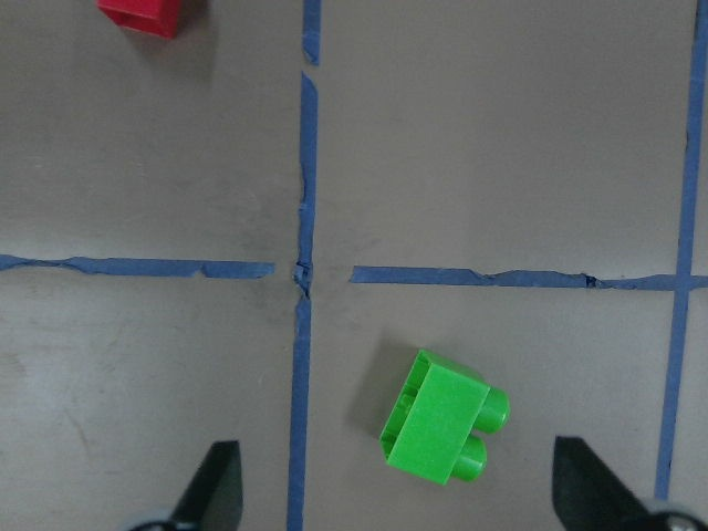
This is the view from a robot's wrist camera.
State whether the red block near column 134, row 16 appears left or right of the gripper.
left
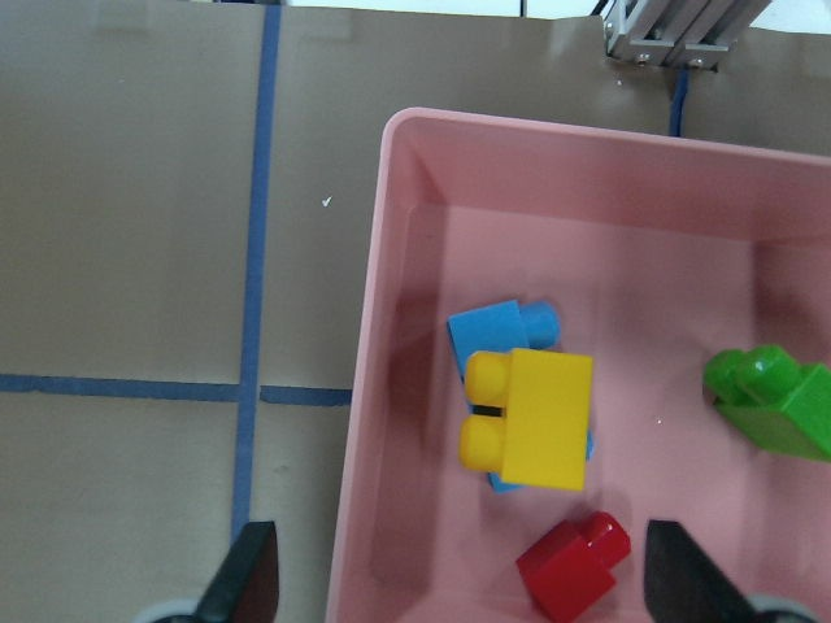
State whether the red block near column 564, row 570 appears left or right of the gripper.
right
